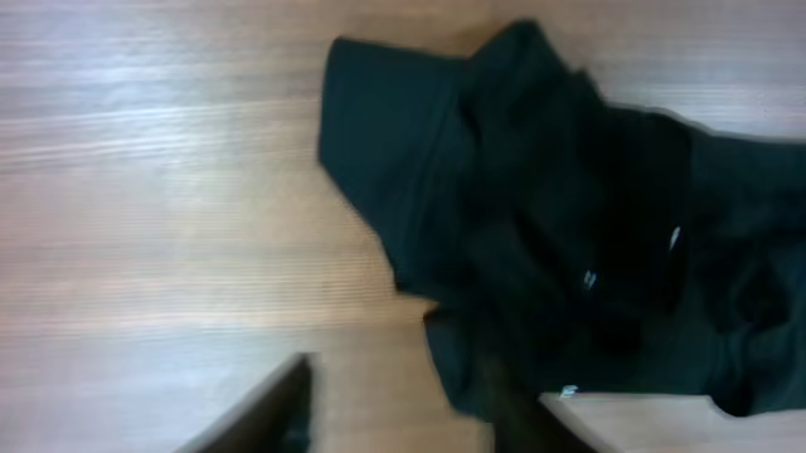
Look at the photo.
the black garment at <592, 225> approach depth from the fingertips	133 millimeters
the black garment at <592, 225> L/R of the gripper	right
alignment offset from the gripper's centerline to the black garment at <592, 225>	105 millimeters to the right / 26 millimeters down
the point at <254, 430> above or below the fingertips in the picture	below
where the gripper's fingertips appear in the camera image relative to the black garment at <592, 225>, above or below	below
